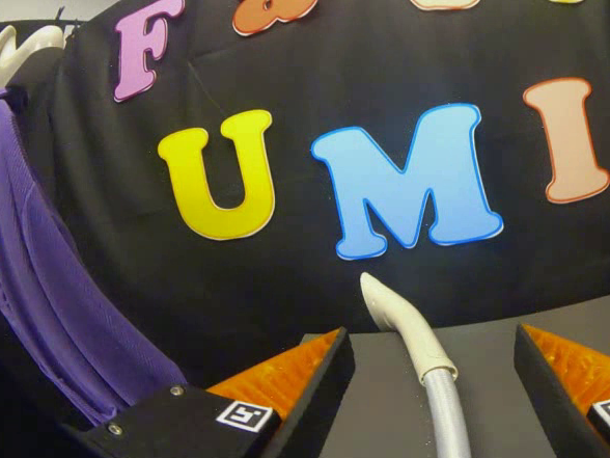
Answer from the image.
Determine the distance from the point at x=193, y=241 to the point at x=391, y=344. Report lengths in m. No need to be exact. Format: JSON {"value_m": 0.57}
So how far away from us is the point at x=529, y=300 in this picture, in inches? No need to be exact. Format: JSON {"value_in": 24}
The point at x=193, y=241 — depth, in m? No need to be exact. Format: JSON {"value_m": 0.80}
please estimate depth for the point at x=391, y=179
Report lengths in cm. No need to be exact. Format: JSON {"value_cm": 64}
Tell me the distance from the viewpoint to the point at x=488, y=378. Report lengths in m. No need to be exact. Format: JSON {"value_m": 0.28}
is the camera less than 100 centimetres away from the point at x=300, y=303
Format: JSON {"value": true}
